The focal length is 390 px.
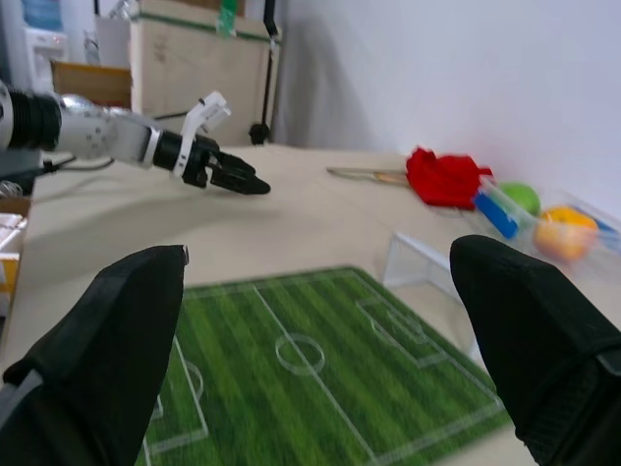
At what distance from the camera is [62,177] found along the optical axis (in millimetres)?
523

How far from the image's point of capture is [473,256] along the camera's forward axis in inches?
3.53

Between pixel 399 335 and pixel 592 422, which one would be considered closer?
pixel 592 422

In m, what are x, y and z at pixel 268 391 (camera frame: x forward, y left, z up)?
(0.241, 0.026, -0.099)

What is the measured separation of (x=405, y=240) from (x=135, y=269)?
31.2 cm

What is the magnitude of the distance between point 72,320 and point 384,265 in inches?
15.57

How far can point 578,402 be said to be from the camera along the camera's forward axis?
2.41 inches

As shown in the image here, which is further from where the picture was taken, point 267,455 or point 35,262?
point 35,262

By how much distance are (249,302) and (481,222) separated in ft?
1.530

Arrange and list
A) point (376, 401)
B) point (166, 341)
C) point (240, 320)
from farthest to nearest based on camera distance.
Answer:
point (240, 320), point (376, 401), point (166, 341)

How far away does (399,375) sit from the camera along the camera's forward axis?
0.274m

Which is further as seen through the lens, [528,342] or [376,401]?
[376,401]

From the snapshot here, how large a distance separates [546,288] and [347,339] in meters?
0.245

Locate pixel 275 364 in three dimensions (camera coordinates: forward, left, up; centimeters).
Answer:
(26.4, 2.4, -9.0)

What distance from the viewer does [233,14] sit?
3.842 ft

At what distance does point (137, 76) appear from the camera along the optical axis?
1.140 meters

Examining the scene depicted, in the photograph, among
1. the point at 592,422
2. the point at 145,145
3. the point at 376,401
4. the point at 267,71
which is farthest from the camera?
the point at 267,71

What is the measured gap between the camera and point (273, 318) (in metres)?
0.313

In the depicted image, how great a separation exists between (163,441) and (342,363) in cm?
12.7

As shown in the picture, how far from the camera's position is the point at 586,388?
6.0 cm

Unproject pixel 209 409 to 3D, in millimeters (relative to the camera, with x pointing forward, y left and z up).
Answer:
(221, 58, -102)

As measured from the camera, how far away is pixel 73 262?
13.47 inches

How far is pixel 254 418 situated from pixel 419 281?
0.248 metres
